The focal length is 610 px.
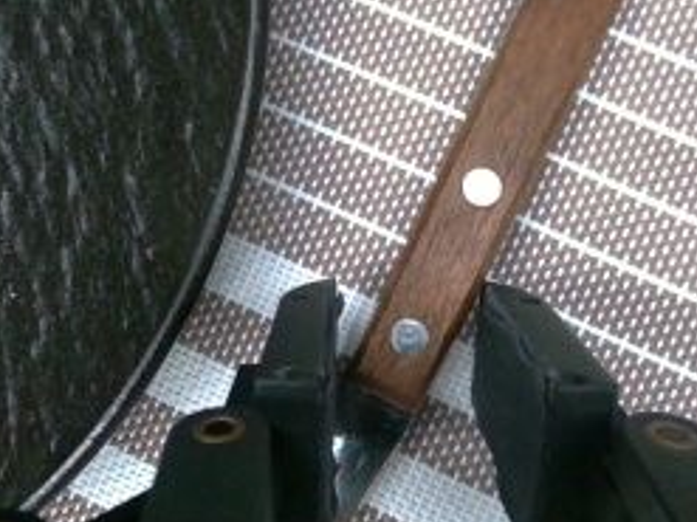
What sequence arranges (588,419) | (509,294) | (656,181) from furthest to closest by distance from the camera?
1. (656,181)
2. (509,294)
3. (588,419)

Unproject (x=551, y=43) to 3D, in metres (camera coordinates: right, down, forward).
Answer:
(0.035, -0.038, 0.108)

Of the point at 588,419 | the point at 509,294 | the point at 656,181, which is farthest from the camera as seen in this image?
the point at 656,181

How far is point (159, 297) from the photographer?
98mm

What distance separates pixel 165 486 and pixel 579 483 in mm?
47

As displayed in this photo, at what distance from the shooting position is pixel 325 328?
0.263 ft

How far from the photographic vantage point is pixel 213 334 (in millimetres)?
116

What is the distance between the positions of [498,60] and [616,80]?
0.083 ft

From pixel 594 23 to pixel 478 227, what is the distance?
4.3 centimetres

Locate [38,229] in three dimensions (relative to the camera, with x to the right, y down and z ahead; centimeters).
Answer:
(-5.4, -0.5, 10.6)

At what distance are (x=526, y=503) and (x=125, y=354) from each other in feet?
0.210

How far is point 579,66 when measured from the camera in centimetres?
10.7

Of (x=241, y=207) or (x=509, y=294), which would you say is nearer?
(x=509, y=294)

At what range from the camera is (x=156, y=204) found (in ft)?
0.330

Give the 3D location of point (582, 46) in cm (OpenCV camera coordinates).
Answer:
(4.0, -3.7, 10.7)

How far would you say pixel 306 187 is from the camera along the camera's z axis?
118 mm

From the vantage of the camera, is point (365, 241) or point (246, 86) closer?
point (246, 86)

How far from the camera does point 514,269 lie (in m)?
0.114

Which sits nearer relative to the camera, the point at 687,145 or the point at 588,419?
the point at 588,419

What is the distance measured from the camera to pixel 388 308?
0.095 metres

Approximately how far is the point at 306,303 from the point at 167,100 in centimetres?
4.3

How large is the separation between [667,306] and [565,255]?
0.067 ft

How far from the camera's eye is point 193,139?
0.100 m
